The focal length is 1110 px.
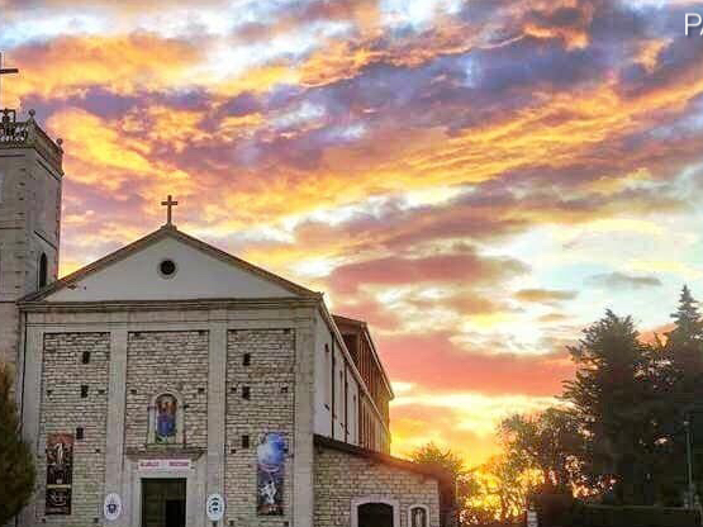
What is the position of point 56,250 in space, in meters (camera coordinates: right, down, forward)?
(-11.68, -0.53, 43.32)

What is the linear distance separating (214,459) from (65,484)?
211 inches

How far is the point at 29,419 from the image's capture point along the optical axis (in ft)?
126

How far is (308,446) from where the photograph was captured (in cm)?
3707

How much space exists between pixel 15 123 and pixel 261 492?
1691 cm

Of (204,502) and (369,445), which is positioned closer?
(204,502)

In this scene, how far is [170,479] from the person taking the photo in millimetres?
37567

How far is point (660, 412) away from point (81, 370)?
53.3m

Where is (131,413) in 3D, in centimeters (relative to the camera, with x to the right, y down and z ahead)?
(-771, 525, 3825)

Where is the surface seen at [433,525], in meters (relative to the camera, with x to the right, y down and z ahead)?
(2.70, 8.63, 36.47)

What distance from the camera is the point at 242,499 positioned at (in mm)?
37066

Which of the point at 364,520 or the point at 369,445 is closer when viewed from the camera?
the point at 364,520

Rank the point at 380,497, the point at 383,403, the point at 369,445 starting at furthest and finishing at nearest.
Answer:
the point at 383,403 → the point at 369,445 → the point at 380,497

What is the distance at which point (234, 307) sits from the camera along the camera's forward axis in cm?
3861

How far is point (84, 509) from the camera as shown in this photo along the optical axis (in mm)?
37393

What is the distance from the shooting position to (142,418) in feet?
125

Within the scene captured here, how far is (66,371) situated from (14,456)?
385 cm

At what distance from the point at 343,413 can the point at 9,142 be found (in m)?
18.1

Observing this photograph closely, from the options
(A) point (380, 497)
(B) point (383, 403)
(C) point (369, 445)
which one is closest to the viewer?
(A) point (380, 497)

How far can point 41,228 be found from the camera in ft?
137

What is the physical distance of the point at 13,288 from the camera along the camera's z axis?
39577mm

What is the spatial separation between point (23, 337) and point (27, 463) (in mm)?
4802
